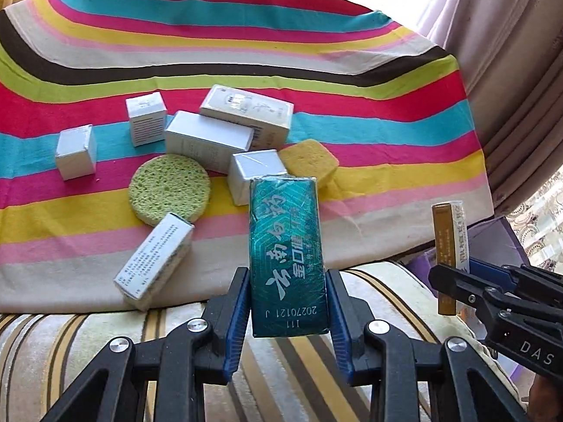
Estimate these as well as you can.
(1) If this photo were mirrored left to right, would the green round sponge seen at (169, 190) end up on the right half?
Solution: Yes.
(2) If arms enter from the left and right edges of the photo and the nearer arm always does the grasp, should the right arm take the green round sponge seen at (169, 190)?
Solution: No.
